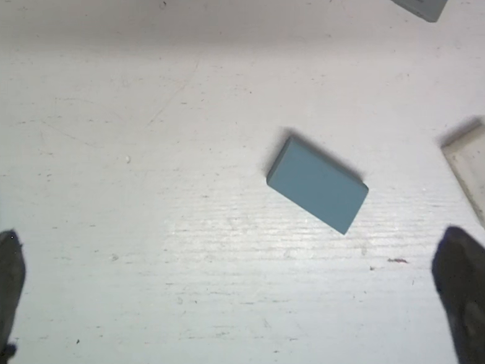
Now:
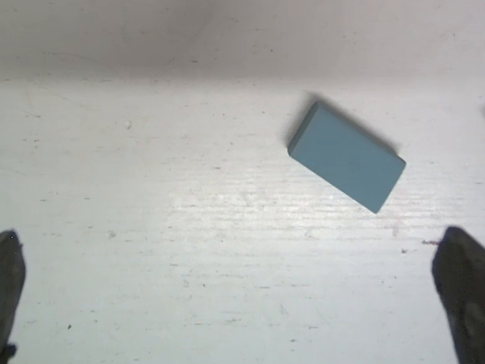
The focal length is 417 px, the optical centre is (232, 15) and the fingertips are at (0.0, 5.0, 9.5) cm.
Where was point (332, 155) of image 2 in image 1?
[305, 183]
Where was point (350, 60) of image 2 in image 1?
[318, 99]
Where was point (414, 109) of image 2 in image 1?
[375, 141]
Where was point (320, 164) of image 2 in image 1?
[294, 191]
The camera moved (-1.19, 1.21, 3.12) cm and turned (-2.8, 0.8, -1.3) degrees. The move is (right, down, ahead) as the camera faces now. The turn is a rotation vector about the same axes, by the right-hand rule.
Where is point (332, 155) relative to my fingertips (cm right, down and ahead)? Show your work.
Same point in image 1: (305, 183)
Lens distortion: small
Corrected for the turn = (305, 183) rotated by (2.8, -0.8, 1.3) degrees = (294, 161)
Disparity in x = 294 - 332 = -38 px
Pixels from centre = 294 - 232 = 62 px
Depth = (focal length * move right - pixels from centre * move ahead) / disparity = (417 * (-1.19) - 62 * 3.12) / (-38) = (-496.23 - 193.44) / (-38) = -689.67 / (-38) = 18.1 cm
Right of the camera ≈ 4.4 cm
Down from the camera ≈ 5.7 cm
Offset = (right, down, depth) - fingertips = (4.4, 5.7, 18.1) - (0.0, 5.0, 9.5) = (4.4, 0.7, 8.6) cm
If I closed now, would that point be between the fingertips? no
